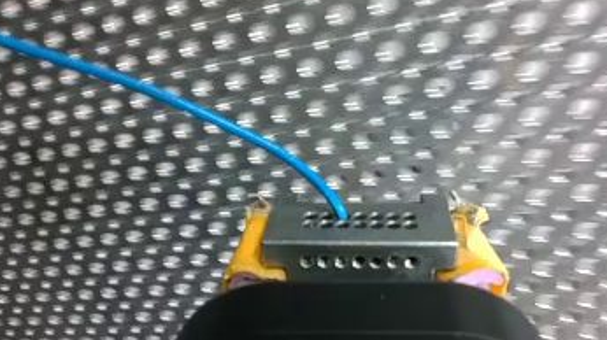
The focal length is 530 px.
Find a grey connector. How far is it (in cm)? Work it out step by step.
Pixel: (365, 247)
Edge pixels: (262, 238), (457, 238)
Apparent size = 457 − 262 = 195 px
Real size ≈ 4.1 cm
Depth = focal length × real size ÷ apparent size = 530 × 4.1 ÷ 195 = 11.1 cm
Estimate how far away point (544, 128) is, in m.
0.242
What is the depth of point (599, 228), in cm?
25.5
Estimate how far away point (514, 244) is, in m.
0.270
